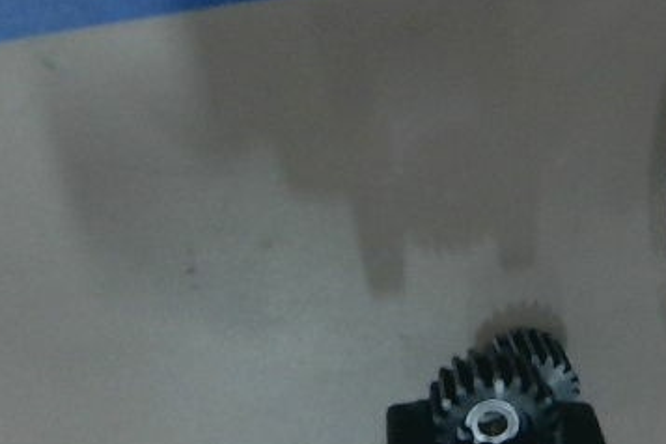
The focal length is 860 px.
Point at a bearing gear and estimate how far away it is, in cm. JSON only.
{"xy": [495, 409], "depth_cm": 15.6}
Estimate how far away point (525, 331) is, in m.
0.189
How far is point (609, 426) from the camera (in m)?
0.205
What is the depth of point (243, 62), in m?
0.160
